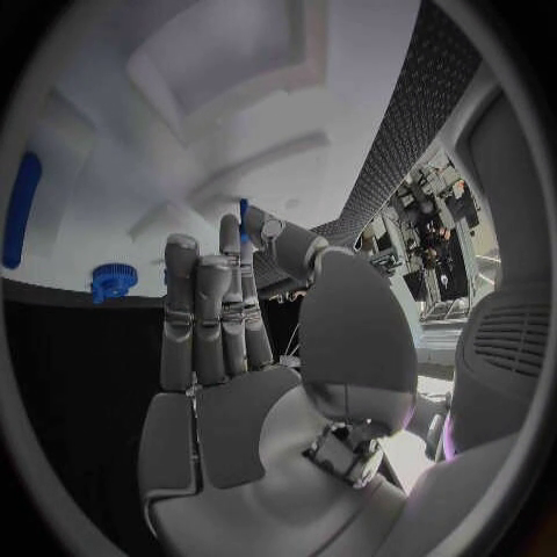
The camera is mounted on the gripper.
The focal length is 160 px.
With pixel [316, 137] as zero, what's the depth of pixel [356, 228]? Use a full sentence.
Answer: Relative to the camera, pixel [356, 228] is deeper than pixel [316, 137] by 0.24 m.
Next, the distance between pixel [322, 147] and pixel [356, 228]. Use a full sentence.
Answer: The distance separating pixel [322, 147] and pixel [356, 228] is roughly 0.29 m.
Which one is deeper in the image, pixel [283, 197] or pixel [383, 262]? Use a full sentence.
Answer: Between pixel [283, 197] and pixel [383, 262], the one that lies farther from the camera is pixel [383, 262].
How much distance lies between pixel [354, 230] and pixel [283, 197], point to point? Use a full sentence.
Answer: The distance of pixel [354, 230] from pixel [283, 197] is about 0.28 m.
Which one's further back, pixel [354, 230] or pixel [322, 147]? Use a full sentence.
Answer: Measured from the camera, the farther of pixel [354, 230] and pixel [322, 147] is pixel [354, 230].
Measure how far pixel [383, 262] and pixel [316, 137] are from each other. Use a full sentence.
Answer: In the real scene, pixel [383, 262] and pixel [316, 137] are separated by 1.46 m, point to point.
